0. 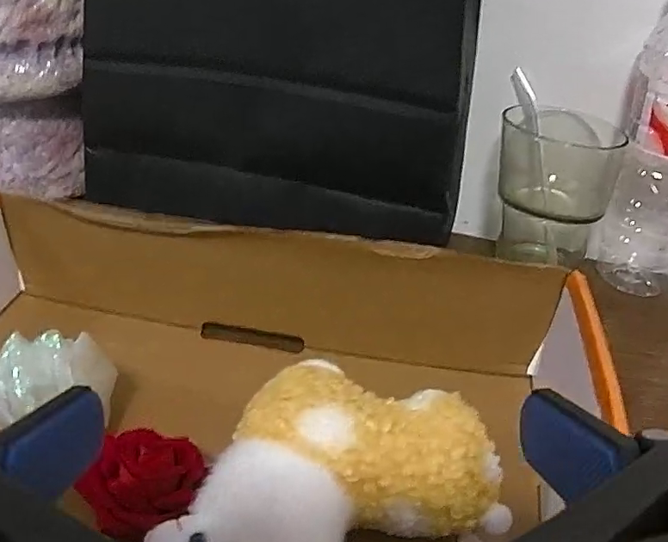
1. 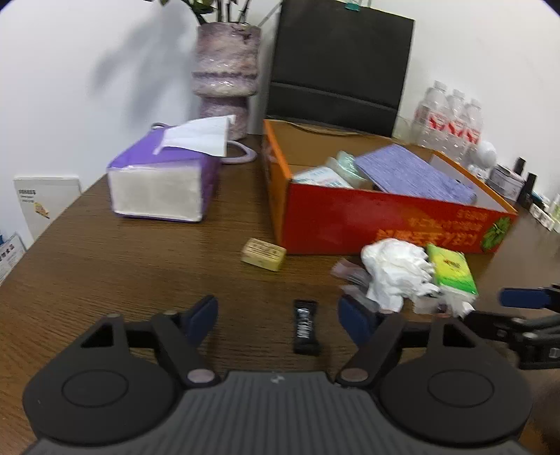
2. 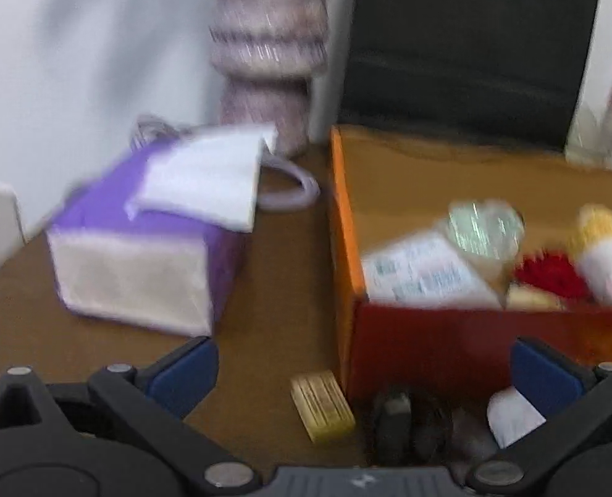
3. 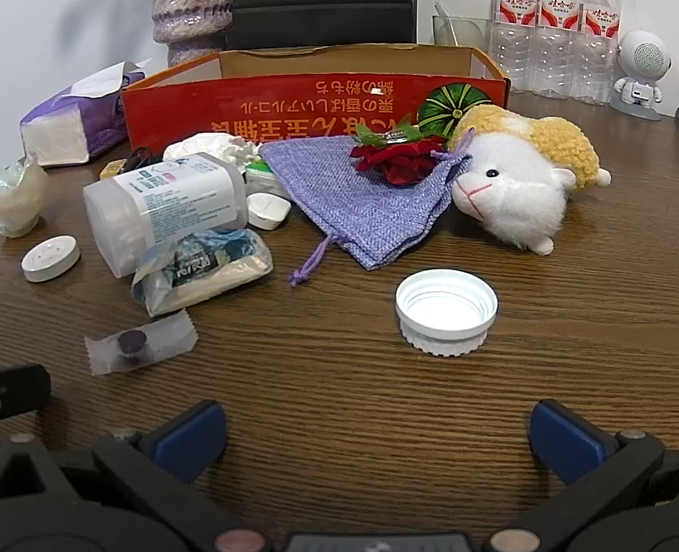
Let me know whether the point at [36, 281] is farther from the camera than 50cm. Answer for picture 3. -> No.
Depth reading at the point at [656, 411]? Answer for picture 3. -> 14.8cm.
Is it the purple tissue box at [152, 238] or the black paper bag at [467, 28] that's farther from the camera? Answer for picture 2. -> The black paper bag.
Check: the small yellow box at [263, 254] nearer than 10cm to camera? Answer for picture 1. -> No.
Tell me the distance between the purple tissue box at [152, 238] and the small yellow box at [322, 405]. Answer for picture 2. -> 12.0cm.
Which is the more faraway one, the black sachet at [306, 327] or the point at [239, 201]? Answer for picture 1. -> The point at [239, 201].
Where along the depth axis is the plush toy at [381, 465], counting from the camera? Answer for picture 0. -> 22.3cm.
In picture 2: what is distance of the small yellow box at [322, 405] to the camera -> 21.3cm.
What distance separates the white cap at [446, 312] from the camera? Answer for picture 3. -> 18.6cm.
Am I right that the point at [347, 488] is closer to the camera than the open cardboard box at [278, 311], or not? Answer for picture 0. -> Yes.
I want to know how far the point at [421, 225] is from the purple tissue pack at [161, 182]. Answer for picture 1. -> 25.4cm.
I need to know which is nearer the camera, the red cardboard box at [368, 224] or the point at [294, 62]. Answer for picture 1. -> The red cardboard box at [368, 224].
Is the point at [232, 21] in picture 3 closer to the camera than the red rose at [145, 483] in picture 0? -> No.
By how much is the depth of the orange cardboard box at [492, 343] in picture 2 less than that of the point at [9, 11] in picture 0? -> 19.4cm.
